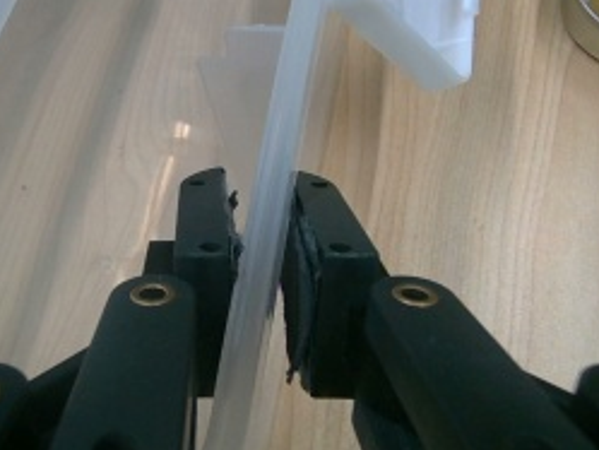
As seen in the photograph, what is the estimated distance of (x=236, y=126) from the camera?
8.10 inches

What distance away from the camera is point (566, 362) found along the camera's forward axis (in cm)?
16.7

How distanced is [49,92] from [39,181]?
0.046m

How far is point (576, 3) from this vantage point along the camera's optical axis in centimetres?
20.7

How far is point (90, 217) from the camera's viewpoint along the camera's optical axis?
0.630ft

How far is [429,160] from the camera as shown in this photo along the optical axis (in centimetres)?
19.7

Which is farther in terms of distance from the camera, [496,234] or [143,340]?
[496,234]

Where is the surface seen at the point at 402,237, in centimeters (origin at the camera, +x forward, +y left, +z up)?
(18.5, -3.4, -0.4)

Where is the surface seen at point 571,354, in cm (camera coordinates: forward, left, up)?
(16.8, -7.9, -3.8)

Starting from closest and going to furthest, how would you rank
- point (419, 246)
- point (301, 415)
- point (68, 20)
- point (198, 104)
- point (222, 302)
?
point (222, 302) → point (301, 415) → point (419, 246) → point (198, 104) → point (68, 20)

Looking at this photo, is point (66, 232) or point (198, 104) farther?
point (198, 104)

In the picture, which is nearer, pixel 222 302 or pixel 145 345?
pixel 145 345

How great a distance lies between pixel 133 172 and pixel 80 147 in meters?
0.028

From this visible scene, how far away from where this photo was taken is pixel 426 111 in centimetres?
20.5

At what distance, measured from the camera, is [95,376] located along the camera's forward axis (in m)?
0.057

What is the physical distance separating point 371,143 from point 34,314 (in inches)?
5.47

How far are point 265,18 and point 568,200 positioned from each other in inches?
5.44

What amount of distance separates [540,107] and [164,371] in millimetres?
186

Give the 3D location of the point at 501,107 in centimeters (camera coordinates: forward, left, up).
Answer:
(20.5, -7.3, 4.3)

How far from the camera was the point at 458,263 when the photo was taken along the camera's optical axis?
180 mm

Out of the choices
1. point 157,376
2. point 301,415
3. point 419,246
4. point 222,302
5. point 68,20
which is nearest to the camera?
point 157,376

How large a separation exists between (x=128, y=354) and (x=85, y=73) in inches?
7.71

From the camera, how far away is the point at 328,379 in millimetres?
87
